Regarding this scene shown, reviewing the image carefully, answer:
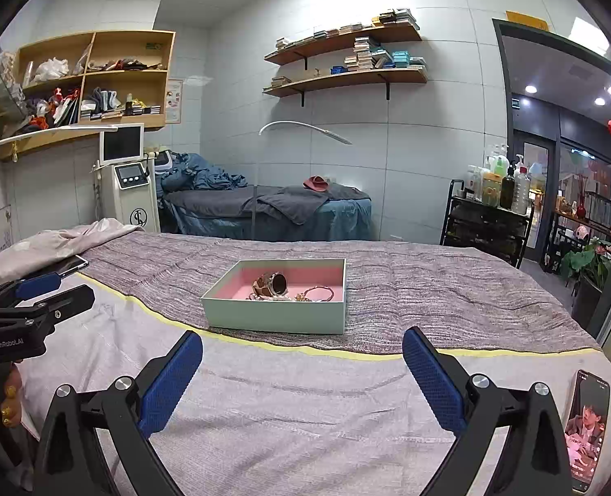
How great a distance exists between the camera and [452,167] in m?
1.176

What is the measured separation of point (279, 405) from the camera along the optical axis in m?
0.200

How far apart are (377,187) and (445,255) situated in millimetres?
1089

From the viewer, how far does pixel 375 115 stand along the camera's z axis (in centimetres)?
138.3

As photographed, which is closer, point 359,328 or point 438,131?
point 359,328

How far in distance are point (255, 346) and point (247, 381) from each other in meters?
0.065

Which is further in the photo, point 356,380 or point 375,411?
point 356,380

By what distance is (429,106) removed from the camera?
114.9 cm

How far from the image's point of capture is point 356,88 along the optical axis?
4.580 ft

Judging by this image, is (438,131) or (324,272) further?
(438,131)

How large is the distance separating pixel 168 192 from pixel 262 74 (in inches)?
53.39

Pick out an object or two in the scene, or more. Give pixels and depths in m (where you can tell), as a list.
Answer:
- phone [587, 429]
- rose-gold watch [272, 284]: 0.407 m
- pale green box [275, 317]: 0.314 m
- thin bangle [319, 293]

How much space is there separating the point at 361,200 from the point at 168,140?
94.78 inches

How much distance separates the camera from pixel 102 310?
13.12 inches

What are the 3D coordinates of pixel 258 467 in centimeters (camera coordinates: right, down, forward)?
(-3.6, 16.9, 13.6)

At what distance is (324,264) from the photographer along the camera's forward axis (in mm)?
436

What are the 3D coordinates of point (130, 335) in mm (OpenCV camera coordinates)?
(-258, 126, 286)

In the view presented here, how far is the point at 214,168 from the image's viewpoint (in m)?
1.993
